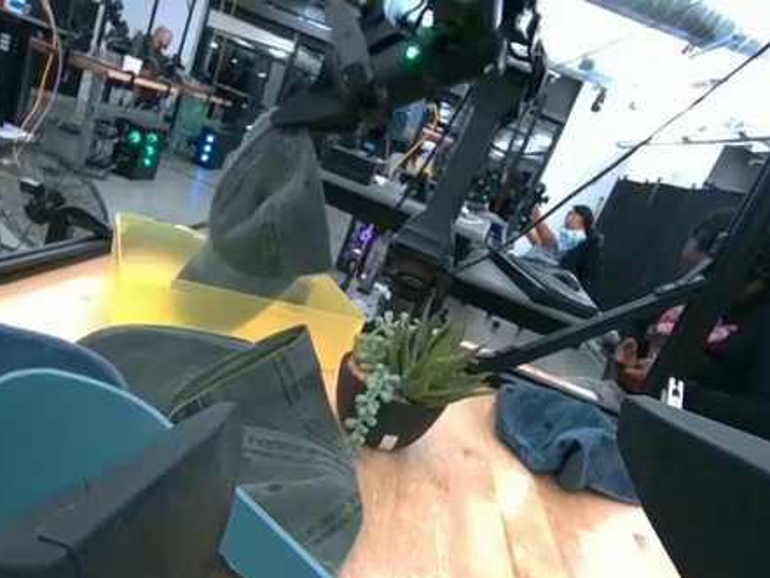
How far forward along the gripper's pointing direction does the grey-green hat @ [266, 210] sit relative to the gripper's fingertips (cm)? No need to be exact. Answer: About 41 centimetres
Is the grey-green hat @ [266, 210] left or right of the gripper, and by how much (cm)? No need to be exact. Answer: 11 centimetres to the left
